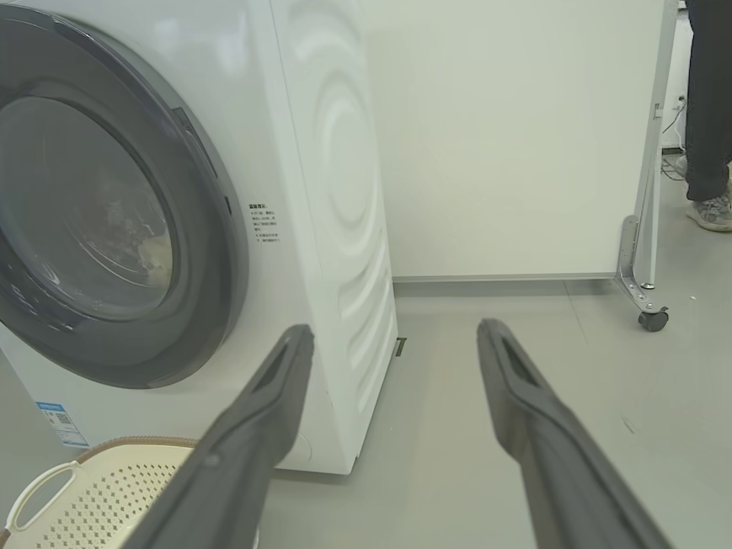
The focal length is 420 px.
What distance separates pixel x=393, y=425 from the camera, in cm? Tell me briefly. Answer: The estimated depth of pixel x=393, y=425 from the camera is 75.5 centimeters.
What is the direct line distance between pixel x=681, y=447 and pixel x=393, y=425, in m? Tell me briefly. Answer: Measured in 3D, the distance from pixel x=681, y=447 to pixel x=393, y=425 is 0.473 meters.
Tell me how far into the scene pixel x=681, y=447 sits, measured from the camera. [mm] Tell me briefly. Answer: From where the picture was taken, pixel x=681, y=447 is about 620 millimeters away.
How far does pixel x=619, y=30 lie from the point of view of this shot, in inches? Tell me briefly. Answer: The camera is separated from pixel x=619, y=30 by 32.9 inches.
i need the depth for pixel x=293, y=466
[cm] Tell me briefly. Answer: The z-distance from the camera to pixel x=293, y=466 is 65.2 centimeters.
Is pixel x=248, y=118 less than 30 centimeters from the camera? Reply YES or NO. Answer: NO
